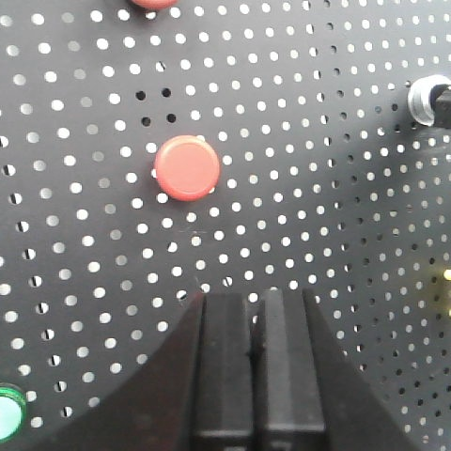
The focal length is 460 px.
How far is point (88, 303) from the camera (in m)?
0.277
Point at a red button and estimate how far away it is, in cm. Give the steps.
Position in the image: (186, 163)
Edges: (163, 144), (209, 191)
Size in the image = sqrt((209 - 163)^2 + (191 - 144)^2) = 66 px
True size: about 4.1 cm
Depth = focal length * true size / size in the image = 460 * 4.1 / 66 = 28.6 cm
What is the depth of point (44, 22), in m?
0.261
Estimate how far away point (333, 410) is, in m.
0.071
